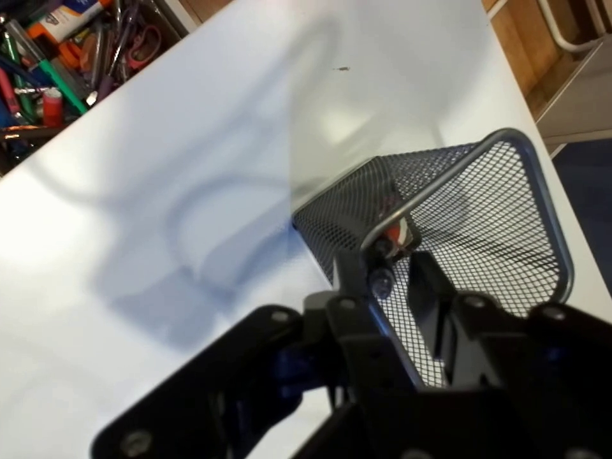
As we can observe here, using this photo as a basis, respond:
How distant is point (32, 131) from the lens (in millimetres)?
499

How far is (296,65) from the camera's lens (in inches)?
10.51

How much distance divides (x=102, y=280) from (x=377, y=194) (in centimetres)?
15.6

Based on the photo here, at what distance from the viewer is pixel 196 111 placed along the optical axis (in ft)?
0.831

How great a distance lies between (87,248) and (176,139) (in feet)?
0.246

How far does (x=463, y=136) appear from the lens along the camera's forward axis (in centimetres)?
31.6

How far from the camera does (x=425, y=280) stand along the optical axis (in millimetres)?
148

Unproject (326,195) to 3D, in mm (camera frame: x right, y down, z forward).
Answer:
(12, -20, 279)

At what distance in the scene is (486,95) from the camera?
12.41 inches

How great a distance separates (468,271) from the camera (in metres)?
0.277

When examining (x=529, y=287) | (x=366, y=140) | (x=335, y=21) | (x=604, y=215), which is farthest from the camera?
(x=604, y=215)

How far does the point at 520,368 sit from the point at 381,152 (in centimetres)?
21.9

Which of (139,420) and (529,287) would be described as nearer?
(139,420)

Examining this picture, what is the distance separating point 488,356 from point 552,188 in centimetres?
30.1

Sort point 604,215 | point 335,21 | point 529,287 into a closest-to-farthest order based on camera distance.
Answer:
1. point 529,287
2. point 335,21
3. point 604,215

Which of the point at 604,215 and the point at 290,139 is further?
the point at 604,215

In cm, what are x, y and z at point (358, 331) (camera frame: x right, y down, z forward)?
(1.2, 2.4, 11.1)

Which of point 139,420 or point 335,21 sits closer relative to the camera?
point 139,420

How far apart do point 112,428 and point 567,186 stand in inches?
50.45

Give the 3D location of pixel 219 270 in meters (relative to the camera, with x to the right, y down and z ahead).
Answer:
(-0.051, 0.024, 0.277)

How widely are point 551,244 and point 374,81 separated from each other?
13.8 cm

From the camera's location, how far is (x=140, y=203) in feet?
0.829

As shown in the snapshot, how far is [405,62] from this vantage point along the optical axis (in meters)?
0.290
